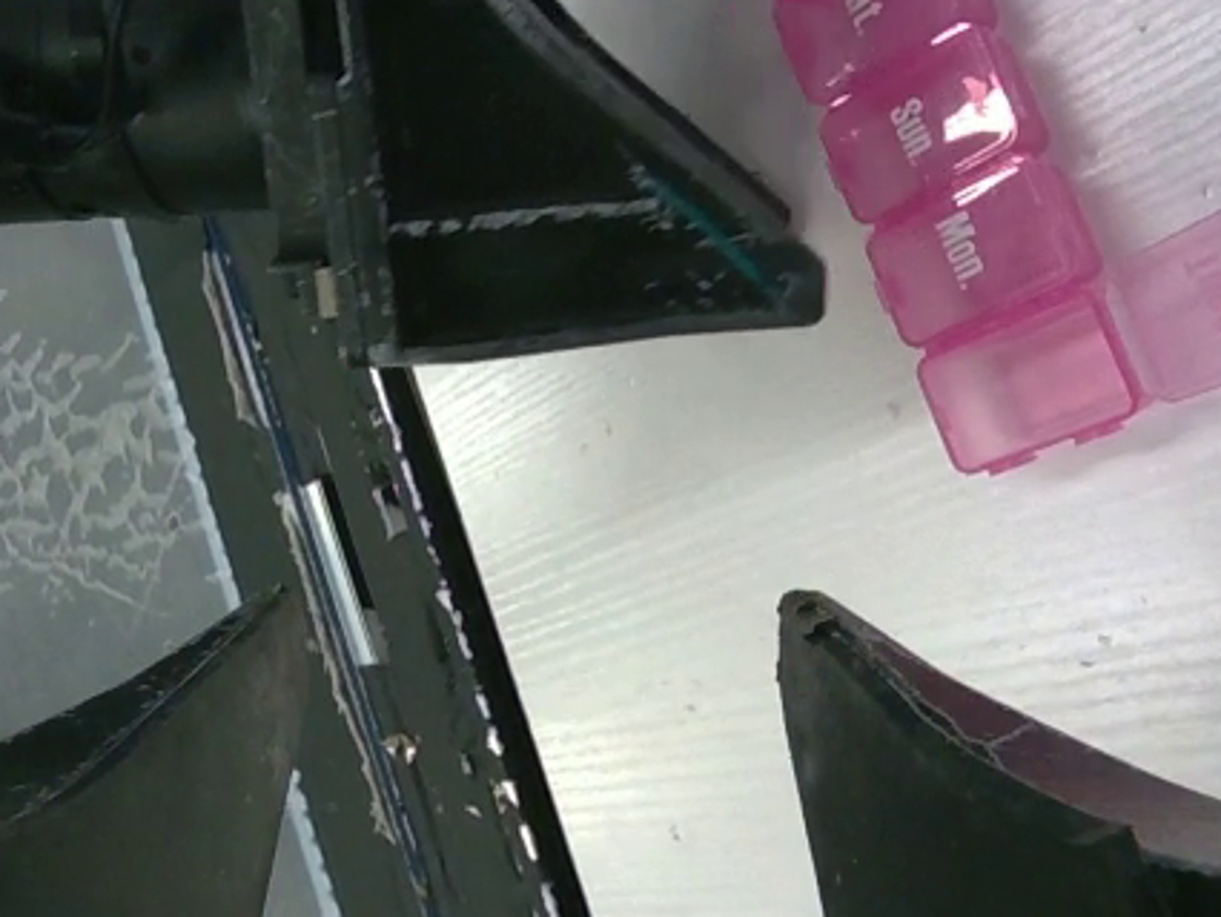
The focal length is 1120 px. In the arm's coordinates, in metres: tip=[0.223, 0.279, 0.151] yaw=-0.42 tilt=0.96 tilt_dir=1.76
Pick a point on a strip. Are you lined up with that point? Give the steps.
Strip: pixel (941, 173)
Spot straight below the gripper: (933, 489)
Offset right in the picture ≈ 0.007 m
Offset up in the picture ≈ 0.068 m
Picture right, in the arm's axes = (cos(yaw), sin(yaw)) = (cos(-0.42), sin(-0.42)) = (0.913, -0.408)
Picture up, in the arm's axes = (-sin(yaw), cos(yaw)) = (0.408, 0.913)
Move = offset right × picture right + offset up × picture up = 0.007 × (0.913, -0.408) + 0.068 × (0.408, 0.913) = (0.034, 0.059) m
Goal = tip + move = (0.223, 0.279) + (0.034, 0.059) = (0.257, 0.338) m
Distance to move = √(0.034² + 0.059²) = 0.068 m
Lined up (within 0.02 m)? 0.068 ≥ 0.02, so no
